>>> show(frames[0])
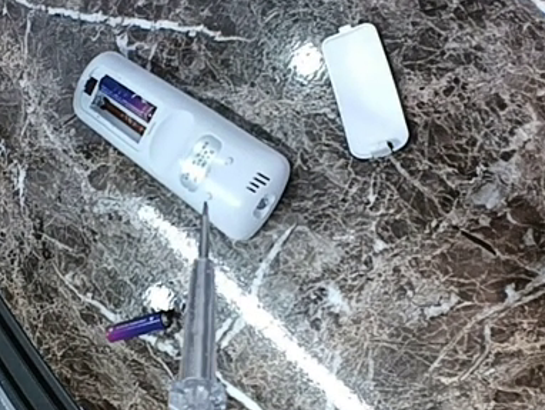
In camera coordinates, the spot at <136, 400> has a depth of 26.0 cm.
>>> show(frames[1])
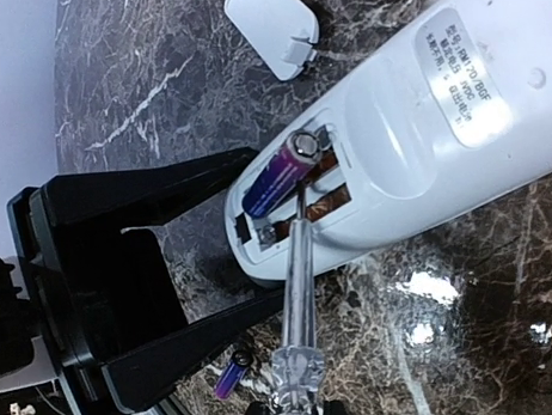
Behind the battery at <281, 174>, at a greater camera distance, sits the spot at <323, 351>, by 3.5 cm.
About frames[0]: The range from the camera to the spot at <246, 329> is 23.4 cm.
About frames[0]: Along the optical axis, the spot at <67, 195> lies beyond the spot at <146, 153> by 4.9 cm.
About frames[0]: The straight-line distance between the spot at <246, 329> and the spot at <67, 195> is 14.6 cm.
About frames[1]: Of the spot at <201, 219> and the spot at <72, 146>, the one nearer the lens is the spot at <201, 219>.
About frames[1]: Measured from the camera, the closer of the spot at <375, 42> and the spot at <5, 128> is the spot at <375, 42>.
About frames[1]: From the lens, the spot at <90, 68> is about 37.5 cm away.
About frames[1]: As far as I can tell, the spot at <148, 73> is 24.5 cm from the camera.
